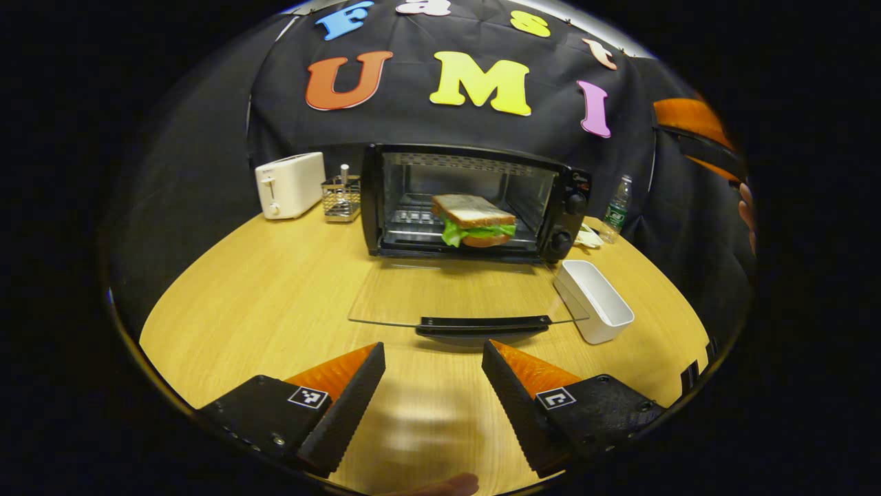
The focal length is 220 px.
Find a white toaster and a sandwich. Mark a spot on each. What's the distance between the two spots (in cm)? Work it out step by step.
White toaster: at (292, 176), depth ≈ 39.6 cm
Sandwich: at (478, 224), depth ≈ 28.1 cm
Gap in the image plane ≈ 41.8 cm
Depth gap = 39.6 - 28.1 = 11.5 cm
Distance = sqrt(gap in the image plane^2 + depth gap^2) = sqrt(41.8^2 + 11.5^2) = 43.4 cm
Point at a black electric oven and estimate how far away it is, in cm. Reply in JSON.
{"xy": [531, 184], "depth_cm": 33.1}
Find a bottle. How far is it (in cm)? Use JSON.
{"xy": [616, 211], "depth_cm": 40.4}
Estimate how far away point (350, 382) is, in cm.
8.3
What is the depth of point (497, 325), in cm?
19.8
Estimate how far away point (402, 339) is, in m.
0.21
